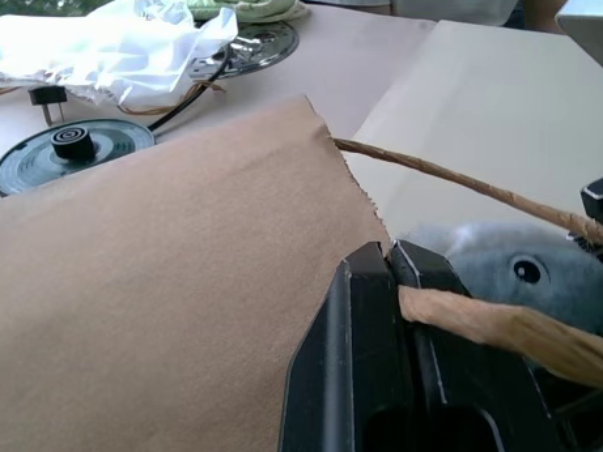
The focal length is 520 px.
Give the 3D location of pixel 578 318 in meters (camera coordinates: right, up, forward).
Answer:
(0.059, -0.020, 0.105)

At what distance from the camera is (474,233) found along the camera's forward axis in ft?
0.395

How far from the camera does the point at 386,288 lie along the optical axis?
0.247ft

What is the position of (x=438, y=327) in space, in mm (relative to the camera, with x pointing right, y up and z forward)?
(18, -13, 65)

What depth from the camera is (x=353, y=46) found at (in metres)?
0.587

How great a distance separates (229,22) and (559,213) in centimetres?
49.2

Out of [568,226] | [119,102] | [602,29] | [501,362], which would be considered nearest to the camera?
[501,362]

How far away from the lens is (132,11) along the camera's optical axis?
56.7cm

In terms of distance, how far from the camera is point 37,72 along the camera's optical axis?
485mm

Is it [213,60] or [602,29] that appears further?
[213,60]

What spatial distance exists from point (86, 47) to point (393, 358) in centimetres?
52.1

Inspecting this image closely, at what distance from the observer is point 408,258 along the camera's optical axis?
9.4 centimetres

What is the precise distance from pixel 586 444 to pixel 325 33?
604 mm

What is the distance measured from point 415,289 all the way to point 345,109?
41.7cm

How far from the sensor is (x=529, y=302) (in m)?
0.102

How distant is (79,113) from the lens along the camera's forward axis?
1.575 ft

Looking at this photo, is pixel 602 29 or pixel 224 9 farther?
pixel 224 9

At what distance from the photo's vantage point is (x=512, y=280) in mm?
105

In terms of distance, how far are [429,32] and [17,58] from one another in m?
0.443

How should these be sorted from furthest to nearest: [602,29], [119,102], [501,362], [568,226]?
[119,102] → [568,226] → [602,29] → [501,362]

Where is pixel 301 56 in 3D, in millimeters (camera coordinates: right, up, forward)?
(0, 187, 572)

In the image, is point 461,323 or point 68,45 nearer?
point 461,323

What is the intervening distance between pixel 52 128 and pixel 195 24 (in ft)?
0.805
